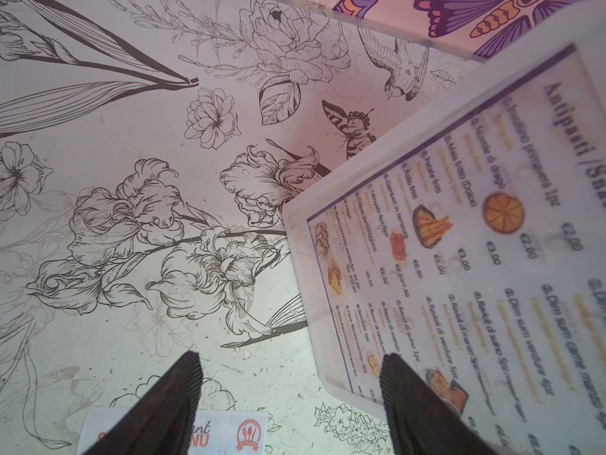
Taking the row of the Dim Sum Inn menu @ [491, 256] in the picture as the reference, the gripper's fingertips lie below it.
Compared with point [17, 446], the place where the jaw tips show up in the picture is higher.
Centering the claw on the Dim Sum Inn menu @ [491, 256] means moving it 9 cm right and 2 cm up.
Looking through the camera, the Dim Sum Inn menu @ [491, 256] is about 11 cm away.
